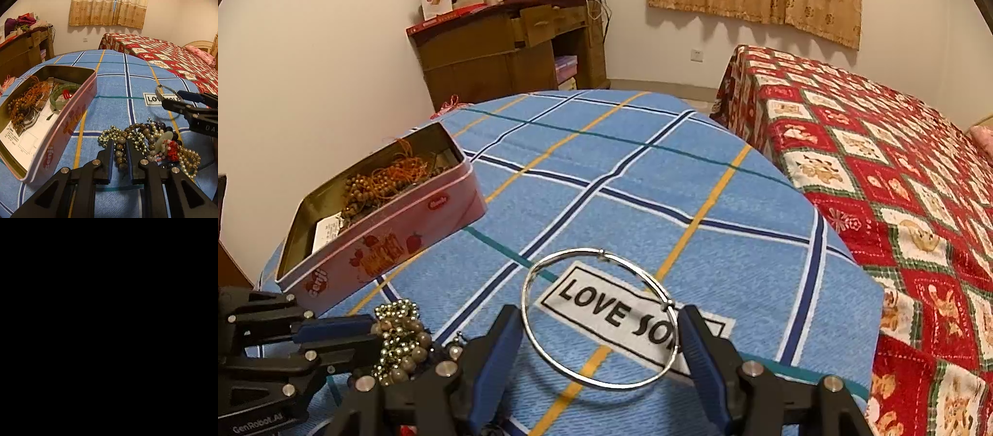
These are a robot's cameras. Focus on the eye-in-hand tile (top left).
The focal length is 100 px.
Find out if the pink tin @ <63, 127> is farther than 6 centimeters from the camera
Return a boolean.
true
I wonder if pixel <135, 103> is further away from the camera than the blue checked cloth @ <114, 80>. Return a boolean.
false
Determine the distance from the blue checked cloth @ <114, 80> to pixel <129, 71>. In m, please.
The direct distance between the blue checked cloth @ <114, 80> and pixel <129, 71> works out to 0.06 meters.
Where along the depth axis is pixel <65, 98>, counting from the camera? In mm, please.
Pixel <65, 98> sits 169 millimeters from the camera.
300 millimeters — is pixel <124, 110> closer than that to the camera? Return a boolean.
true
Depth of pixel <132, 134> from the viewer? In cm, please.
From where the picture was taken, pixel <132, 134> is about 12 centimeters away.
